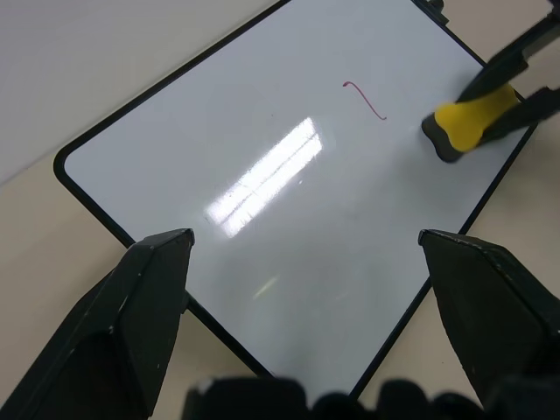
<question>Give the 3D distance separating the spot at pixel (119,386) and the spot at pixel (322,299).</question>
<answer>0.125 metres</answer>
<question>Give the 3D distance separating the spot at pixel (542,34) and the spot at pixel (358,369).</question>
<answer>0.219 metres</answer>
<question>Give the 3D distance separating the spot at pixel (340,80) and the spot at pixel (318,63).</question>
<answer>0.018 metres</answer>
<question>Can you tell how far the spot at pixel (116,221) is from the camera?</question>
<answer>0.160 metres</answer>
<question>How much further from the camera does the spot at pixel (340,80) appear to be than the spot at pixel (322,299)?</question>
<answer>0.045 metres</answer>
